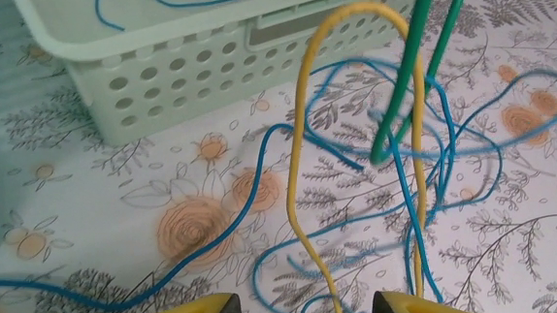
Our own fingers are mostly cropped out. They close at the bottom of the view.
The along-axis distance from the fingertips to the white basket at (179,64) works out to 5 inches.
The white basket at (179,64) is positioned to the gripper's left.
